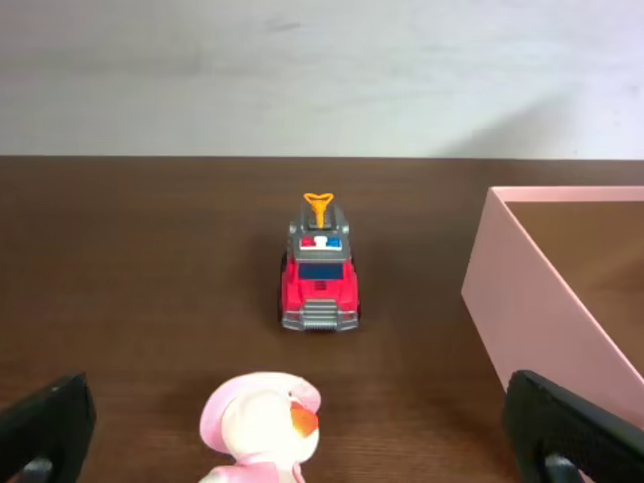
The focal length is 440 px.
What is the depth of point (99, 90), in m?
0.588
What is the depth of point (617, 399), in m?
0.190
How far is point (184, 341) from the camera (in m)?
0.336
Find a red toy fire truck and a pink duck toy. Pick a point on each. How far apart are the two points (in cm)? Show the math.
Red toy fire truck: at (319, 294), depth ≈ 32.4 cm
Pink duck toy: at (260, 420), depth ≈ 22.9 cm
Difference across the image ≈ 6.5 cm
Depth difference = 32.4 - 22.9 = 9.5 cm
Total distance = √(difference across the image² + depth difference²) = √(6.5² + 9.5²) = 11.5 cm
